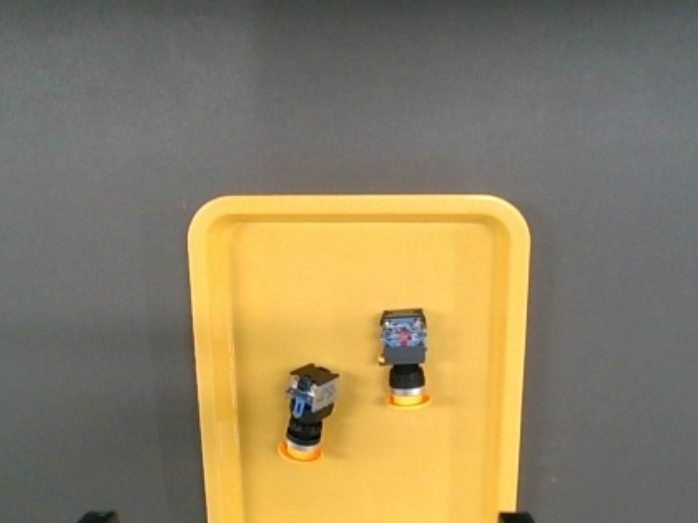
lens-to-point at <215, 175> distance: 53.3 centimeters
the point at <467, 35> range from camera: 49.7 centimeters
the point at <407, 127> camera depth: 51.1 centimeters
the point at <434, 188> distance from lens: 51.6 centimeters
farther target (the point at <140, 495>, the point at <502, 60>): the point at <140, 495>
